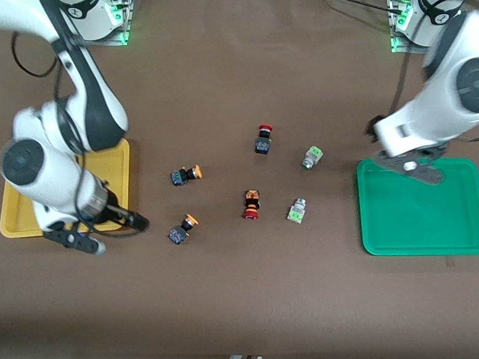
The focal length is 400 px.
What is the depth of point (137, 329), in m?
0.982
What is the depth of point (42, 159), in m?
0.576
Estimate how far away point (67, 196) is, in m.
0.634
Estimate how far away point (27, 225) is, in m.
1.063
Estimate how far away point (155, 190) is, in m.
1.103
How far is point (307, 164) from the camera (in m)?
1.111
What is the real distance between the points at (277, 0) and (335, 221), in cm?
73.5
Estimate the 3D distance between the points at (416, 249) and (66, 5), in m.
1.159
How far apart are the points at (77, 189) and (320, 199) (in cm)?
64.6
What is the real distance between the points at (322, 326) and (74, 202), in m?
0.650
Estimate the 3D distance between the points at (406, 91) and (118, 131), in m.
0.883
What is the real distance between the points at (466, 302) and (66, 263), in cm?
102.0
